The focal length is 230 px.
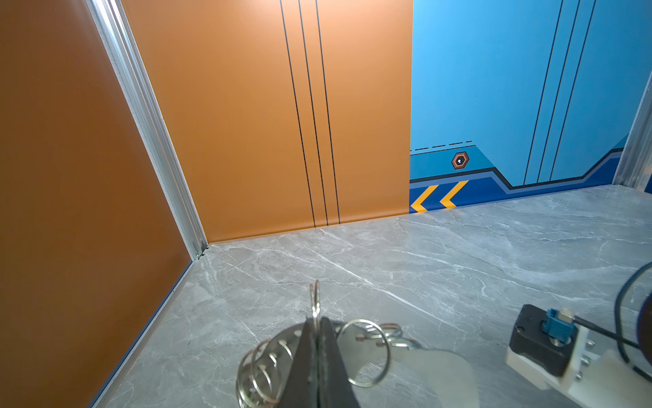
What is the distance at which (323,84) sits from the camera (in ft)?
1.748

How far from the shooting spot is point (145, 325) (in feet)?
1.515

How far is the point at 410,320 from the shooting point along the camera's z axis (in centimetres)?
34.8

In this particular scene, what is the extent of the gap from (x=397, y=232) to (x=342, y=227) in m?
0.139

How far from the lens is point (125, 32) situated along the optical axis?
1.551 ft

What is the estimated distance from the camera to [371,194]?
0.641 m

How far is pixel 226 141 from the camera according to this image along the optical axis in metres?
0.573

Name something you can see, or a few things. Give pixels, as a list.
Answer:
- keyring (388, 347)

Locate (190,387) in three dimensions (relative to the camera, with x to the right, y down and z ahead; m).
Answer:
(-0.171, 0.237, 0.308)

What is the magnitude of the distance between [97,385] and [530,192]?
1.033 metres

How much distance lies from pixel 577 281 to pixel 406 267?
0.254 m

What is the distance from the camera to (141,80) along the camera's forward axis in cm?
50.2

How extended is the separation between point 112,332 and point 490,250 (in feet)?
2.336

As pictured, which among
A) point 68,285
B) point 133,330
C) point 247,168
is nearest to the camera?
point 68,285

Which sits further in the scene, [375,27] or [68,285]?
[375,27]

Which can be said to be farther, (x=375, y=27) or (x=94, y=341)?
(x=375, y=27)

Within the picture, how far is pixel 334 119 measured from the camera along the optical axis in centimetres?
56.2

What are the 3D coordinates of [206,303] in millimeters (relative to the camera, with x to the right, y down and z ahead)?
(-214, 186, 439)
